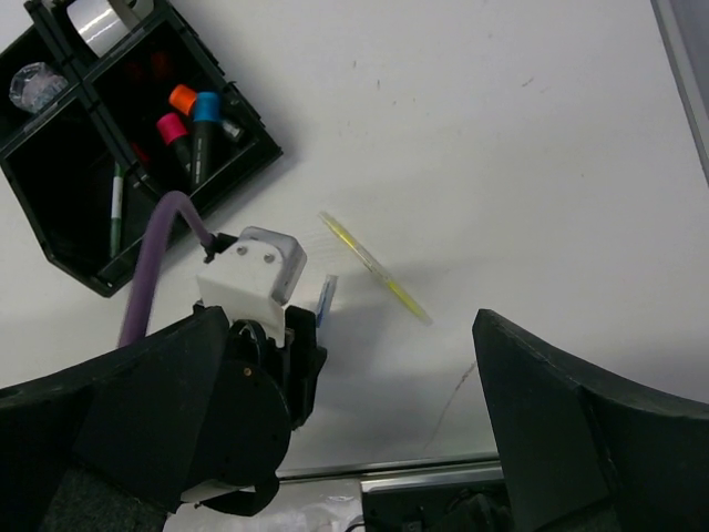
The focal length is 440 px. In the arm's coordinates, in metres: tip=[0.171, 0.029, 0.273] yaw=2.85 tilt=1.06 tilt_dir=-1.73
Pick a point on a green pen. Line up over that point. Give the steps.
Green pen: at (116, 205)
Going straight down, the gripper lands at: (426, 333)
Error right in the picture ≈ -0.340 m
Error up in the picture ≈ 0.138 m
Picture right, in the arm's axes = (cos(yaw), sin(yaw)) = (cos(2.85), sin(2.85)) = (-0.958, 0.287)
Picture up, in the arm's axes = (-sin(yaw), cos(yaw)) = (-0.287, -0.958)
Move = error right × picture right + error up × picture up = -0.340 × (-0.958, 0.287) + 0.138 × (-0.287, -0.958) = (0.286, -0.230) m
Goal = tip + move = (0.171, 0.029) + (0.286, -0.230) = (0.457, -0.201) m
Distance to move = √(0.286² + (-0.230)²) = 0.367 m
Lined up before moving (within 0.02 m)? 0.367 ≥ 0.02, so no
